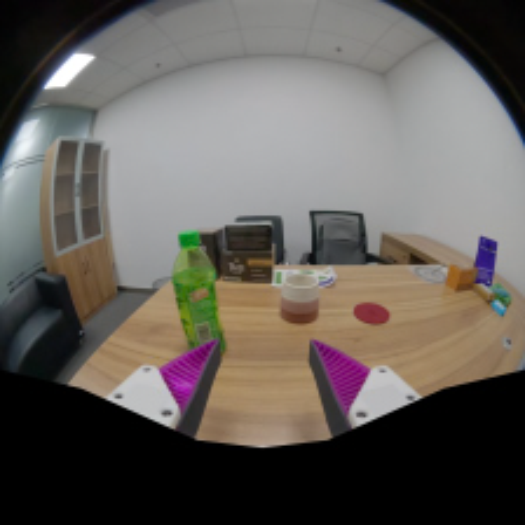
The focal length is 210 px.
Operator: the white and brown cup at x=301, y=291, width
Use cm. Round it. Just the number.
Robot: 7
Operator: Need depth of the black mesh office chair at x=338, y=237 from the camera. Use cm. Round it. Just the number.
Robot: 128
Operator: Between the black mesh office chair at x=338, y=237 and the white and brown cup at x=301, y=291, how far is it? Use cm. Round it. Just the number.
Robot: 102
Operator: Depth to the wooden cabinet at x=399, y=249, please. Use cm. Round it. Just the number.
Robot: 113
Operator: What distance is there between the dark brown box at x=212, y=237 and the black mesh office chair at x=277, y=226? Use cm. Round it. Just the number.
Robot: 99
